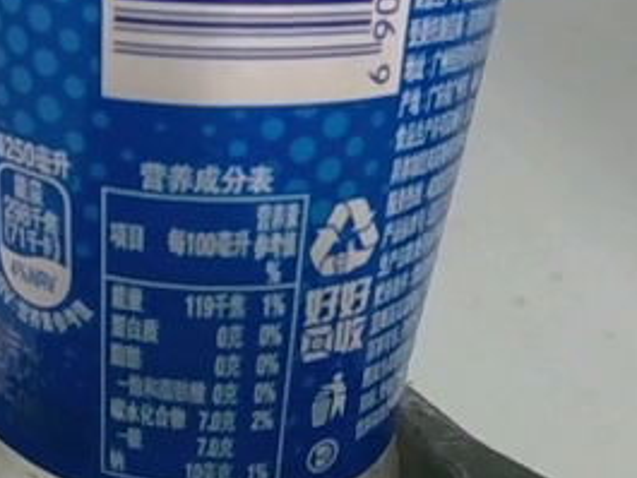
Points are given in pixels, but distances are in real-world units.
1. Judging from the image, how far is the point at (575, 375) from the point at (85, 176)? A rough figure will do. Spell it out.
Thirty centimetres.
2. Does the point at (537, 332) sit beyond the 20 centimetres mark from the camera? Return a boolean.
True
3. Which is closer to where the photo was taken from, the point at (575, 375) or the point at (85, 176)?
The point at (85, 176).
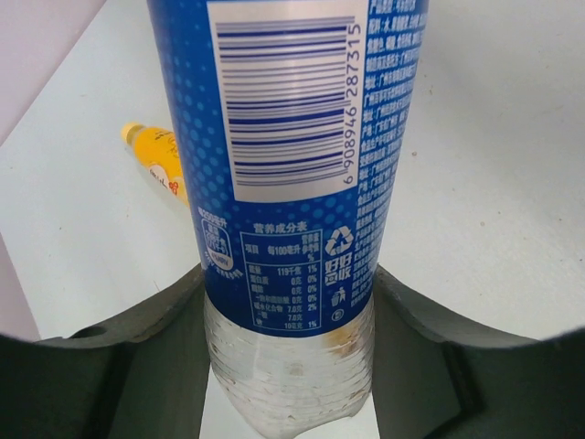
4. Judging from the image, how far is the point at (267, 313) from the point at (388, 141)? A rough figure will do. Spell it out.
Five centimetres.
5. Does the point at (283, 124) sit beyond the 4.9 centimetres mark from the camera? Return a boolean.
True
6. Which is closer to where the photo was taken from, the point at (542, 261) or the point at (253, 143)?
The point at (253, 143).
